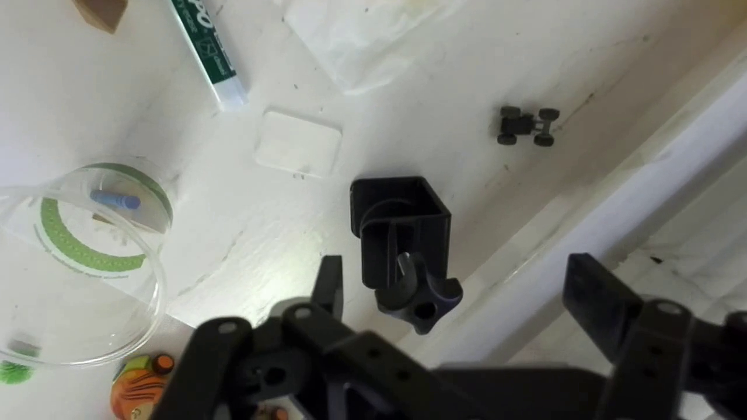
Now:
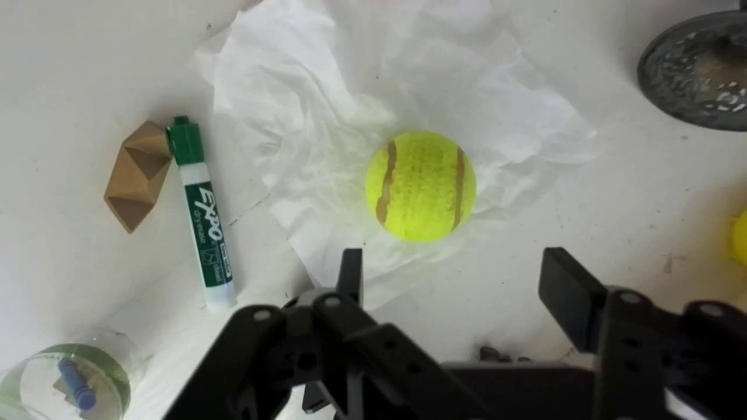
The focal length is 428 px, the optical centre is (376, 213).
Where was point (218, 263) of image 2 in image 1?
[217, 54]
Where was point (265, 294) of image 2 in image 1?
[275, 90]
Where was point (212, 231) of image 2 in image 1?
[201, 17]
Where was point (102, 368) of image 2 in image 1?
[135, 178]
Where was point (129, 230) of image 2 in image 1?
[110, 29]
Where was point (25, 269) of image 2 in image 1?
[16, 106]
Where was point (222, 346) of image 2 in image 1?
on the gripper
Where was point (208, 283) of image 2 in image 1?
[213, 79]
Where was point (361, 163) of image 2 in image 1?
out of view
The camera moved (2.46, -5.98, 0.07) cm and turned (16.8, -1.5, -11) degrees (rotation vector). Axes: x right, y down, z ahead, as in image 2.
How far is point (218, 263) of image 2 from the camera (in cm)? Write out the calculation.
In image 1: (217, 54)
Lens distortion: small
With the camera's turn undone = (217, 54) rotated by (-16.8, 1.5, 11) degrees = (259, 163)
Parallax in y = 163 - 263 = -100 px
Pixels from centre = 163 - 213 = -50 px
Depth = (focal length * move down - pixels from centre * move ahead) / parallax = (428 * (-5.98) - (-50) * 0.07) / (-100) = (-2559.44 - (-3.5)) / (-100) = -2555.94 / (-100) = 25.6 cm
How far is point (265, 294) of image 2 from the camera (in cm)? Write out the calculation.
In image 1: (275, 90)
Lens distortion: small
With the camera's turn undone = (275, 90) rotated by (-16.8, 1.5, 11) degrees = (303, 203)
Parallax in y = 203 - 294 = -91 px
Pixels from centre = 203 - 213 = -10 px
Depth = (focal length * move down - pixels from centre * move ahead) / parallax = (428 * (-5.98) - (-10) * 0.07) / (-91) = (-2559.44 - (-0.7)) / (-91) = -2558.74 / (-91) = 28.1 cm
